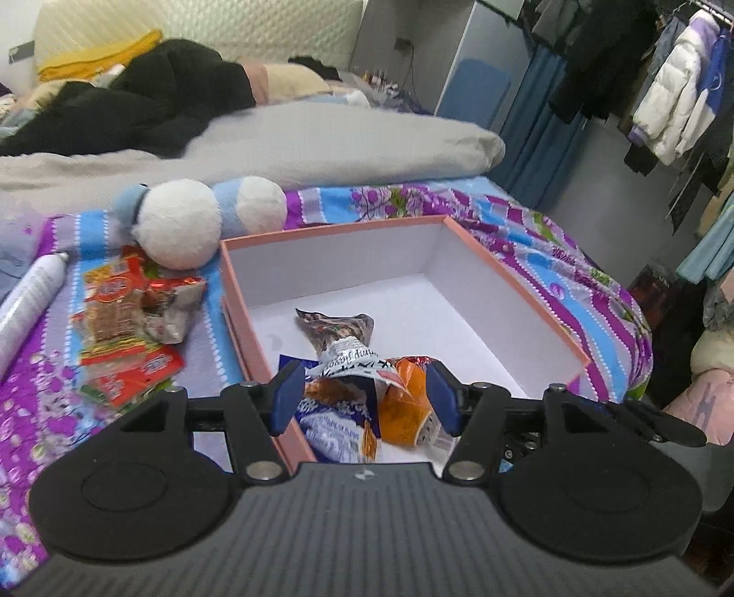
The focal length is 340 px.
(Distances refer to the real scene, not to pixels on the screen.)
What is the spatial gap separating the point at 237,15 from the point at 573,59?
5.206 feet

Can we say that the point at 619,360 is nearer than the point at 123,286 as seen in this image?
No

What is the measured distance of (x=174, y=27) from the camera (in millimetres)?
1098

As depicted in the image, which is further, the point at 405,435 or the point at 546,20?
the point at 546,20

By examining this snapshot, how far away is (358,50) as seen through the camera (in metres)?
1.74

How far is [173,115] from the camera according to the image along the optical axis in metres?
0.63

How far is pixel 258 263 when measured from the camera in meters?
0.40

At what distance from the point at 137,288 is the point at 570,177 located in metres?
2.55

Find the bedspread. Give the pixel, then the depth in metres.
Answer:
(542, 239), 0.802 metres

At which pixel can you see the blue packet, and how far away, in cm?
[330,425], 30.7 cm

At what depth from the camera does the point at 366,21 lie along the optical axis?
1608 millimetres

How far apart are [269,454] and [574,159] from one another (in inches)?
102.44

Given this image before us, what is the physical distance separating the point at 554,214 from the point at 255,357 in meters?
2.55

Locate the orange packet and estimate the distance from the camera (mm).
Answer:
(406,409), 355 mm

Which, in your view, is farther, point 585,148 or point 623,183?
point 585,148

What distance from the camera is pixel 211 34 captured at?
1.24 metres

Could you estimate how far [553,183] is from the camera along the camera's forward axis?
6.970 ft

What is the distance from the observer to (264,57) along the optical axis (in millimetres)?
1483

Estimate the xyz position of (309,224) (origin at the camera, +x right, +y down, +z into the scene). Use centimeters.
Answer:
(-10.1, -11.4, 59.4)

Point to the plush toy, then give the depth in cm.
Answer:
(181, 230), 40.8 cm

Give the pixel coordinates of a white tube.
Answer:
(28, 299)

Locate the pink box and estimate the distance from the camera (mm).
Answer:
[519,303], 435 mm

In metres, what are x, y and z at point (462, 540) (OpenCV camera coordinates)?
(0.015, 0.039, 0.041)
